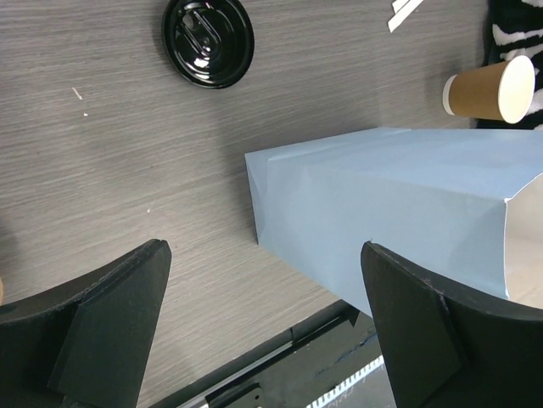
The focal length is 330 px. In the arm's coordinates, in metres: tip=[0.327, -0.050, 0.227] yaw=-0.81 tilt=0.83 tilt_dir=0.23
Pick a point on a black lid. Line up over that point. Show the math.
Black lid: at (208, 37)
Spot straight below the gripper: (162, 189)
Error right in the image ≈ 0.048 m
Error up in the image ≈ 0.145 m
Image right, in the arm's axes = (cos(yaw), sin(yaw)) = (cos(-0.81), sin(-0.81)) = (0.689, -0.724)
Image up, in the arm's axes = (-sin(yaw), cos(yaw)) = (0.724, 0.689)
Move = error right * image right + error up * image up = 0.048 * (0.689, -0.724) + 0.145 * (0.724, 0.689) = (0.138, 0.065) m
New position = tip + move = (0.327, -0.050) + (0.138, 0.065) = (0.465, 0.015) m
Length of the move = sqrt(0.138^2 + 0.065^2) = 0.153 m
Lined up to begin with (within 0.02 m)? 0.153 >= 0.02, so no
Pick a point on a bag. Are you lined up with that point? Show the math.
Bag: at (451, 199)
Spot straight below the gripper: (162, 189)
Error right in the image ≈ 0.093 m
Error up in the image ≈ 0.018 m (measured in the arm's xy plane; from this camera angle, the point appears below the landing spot)
Image right, in the arm's axes = (cos(yaw), sin(yaw)) = (cos(-0.81), sin(-0.81)) = (0.689, -0.724)
Image up, in the arm's axes = (-sin(yaw), cos(yaw)) = (0.724, 0.689)
Move = error right * image right + error up * image up = 0.093 * (0.689, -0.724) + 0.018 * (0.724, 0.689) = (0.077, -0.055) m
New position = tip + move = (0.327, -0.050) + (0.077, -0.055) = (0.404, -0.105) m
Length of the move = sqrt(0.077^2 + (-0.055)^2) = 0.095 m
Lined up (within 0.02 m)? 0.095 >= 0.02, so no
